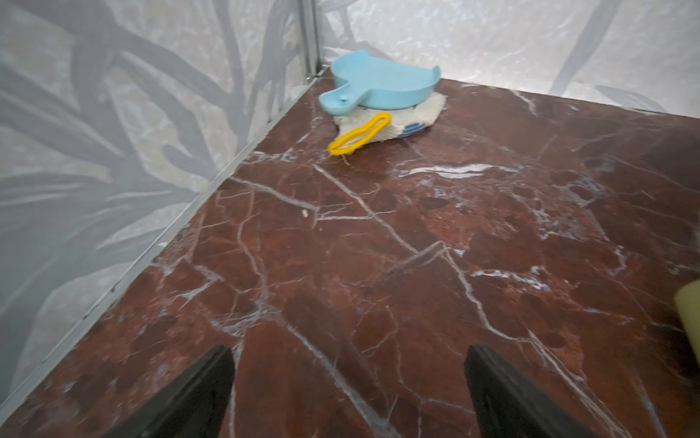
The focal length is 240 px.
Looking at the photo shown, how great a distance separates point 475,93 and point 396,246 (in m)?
0.27

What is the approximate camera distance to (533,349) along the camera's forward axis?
16.0 centimetres

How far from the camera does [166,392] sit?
2.72 inches

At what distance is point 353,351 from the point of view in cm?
16.2

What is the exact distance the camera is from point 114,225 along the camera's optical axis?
23.3cm

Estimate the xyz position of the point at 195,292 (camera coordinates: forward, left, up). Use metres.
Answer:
(0.187, 0.117, -0.054)

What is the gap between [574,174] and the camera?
0.817 ft

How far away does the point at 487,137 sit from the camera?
0.29m

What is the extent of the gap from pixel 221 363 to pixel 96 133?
23.4 cm

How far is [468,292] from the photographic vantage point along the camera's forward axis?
0.598 ft

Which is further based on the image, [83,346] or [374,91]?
[374,91]

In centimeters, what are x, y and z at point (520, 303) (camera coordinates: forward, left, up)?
(17.7, -12.4, -5.8)

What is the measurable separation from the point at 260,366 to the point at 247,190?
15.3 cm

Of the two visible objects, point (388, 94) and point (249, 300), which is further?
point (388, 94)

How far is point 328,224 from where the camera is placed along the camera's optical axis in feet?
0.73

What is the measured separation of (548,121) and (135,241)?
489 millimetres

